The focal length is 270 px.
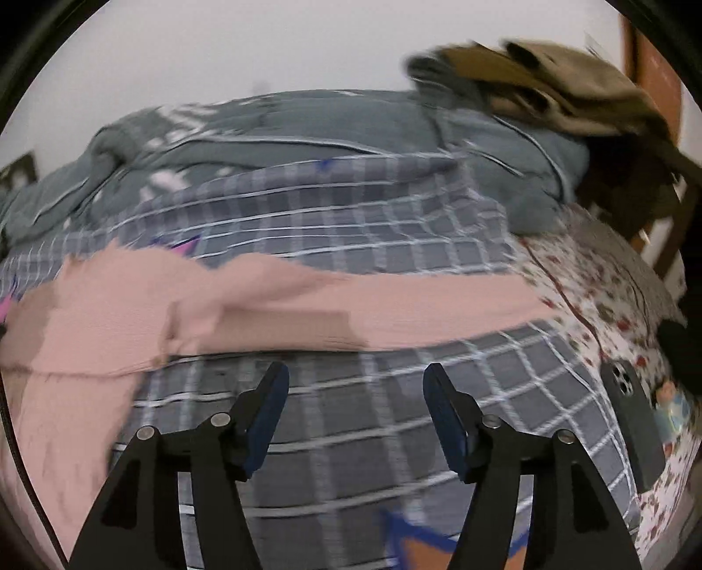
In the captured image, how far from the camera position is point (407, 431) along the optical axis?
5.55 inches

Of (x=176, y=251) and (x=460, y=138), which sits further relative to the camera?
(x=460, y=138)

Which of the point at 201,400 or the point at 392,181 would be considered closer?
the point at 201,400

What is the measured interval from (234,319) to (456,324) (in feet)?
0.585

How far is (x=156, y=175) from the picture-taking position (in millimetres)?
310

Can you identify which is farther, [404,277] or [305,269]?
[404,277]

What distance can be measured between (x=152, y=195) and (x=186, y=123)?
193 millimetres

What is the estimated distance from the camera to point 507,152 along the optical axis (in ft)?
1.024

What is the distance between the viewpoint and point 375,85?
55.1cm

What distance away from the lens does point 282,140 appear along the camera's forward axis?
1.060 ft

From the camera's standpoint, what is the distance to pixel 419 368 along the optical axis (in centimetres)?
17.9

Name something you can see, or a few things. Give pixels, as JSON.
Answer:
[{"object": "phone", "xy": [632, 417]}]

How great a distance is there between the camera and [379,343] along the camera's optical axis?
19.5cm

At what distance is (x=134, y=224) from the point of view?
0.990 feet

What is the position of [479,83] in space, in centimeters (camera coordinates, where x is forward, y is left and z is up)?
(28.5, -18.8, 33.1)

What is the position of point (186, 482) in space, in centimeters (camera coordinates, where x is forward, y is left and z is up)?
(10.1, 9.4, -10.2)

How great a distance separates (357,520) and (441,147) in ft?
1.425

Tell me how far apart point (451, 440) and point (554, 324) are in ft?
0.733
